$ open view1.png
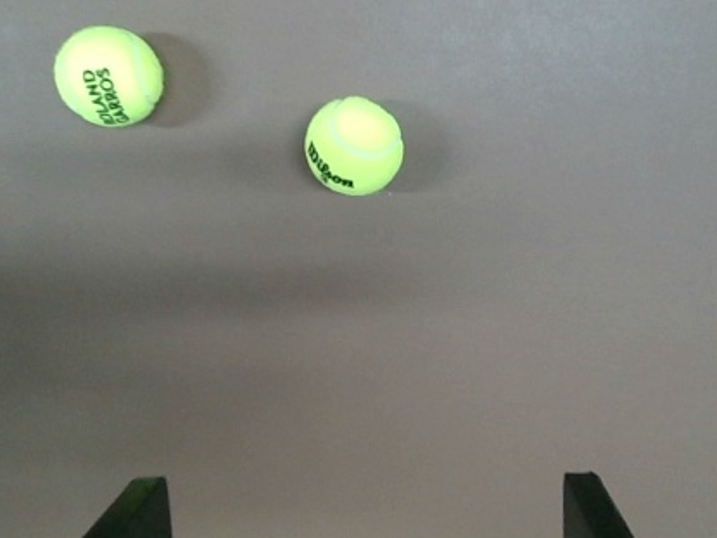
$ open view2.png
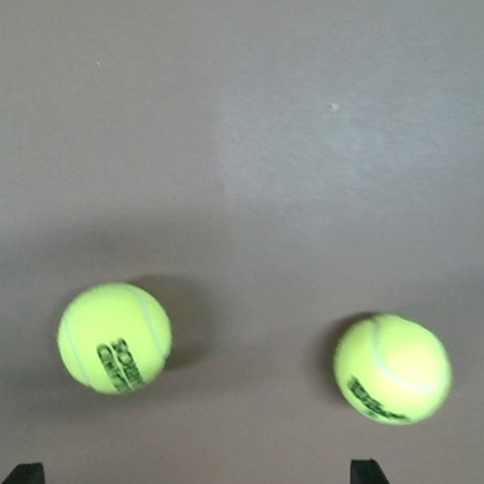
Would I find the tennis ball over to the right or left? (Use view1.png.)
Left.
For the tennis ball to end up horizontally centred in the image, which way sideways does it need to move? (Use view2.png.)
Right.
